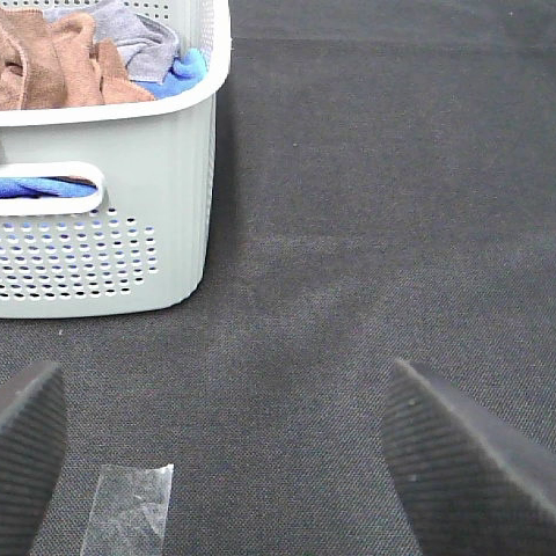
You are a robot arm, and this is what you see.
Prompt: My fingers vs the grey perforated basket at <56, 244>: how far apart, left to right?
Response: left: 4.0 in

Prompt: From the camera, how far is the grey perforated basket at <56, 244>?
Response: 13.9 in

